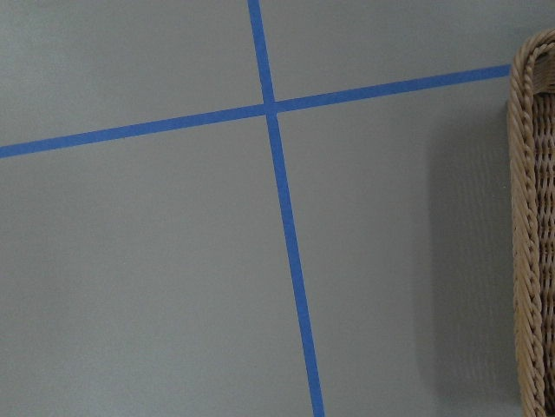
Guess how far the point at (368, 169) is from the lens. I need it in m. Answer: about 0.357 m
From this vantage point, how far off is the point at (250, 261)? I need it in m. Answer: about 0.361 m
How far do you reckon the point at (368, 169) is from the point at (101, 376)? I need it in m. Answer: about 0.304 m
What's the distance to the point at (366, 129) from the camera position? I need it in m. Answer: about 0.357 m
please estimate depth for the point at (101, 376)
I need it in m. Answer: about 0.364 m
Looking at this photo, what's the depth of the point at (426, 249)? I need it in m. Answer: about 0.358 m
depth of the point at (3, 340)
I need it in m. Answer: about 0.365 m
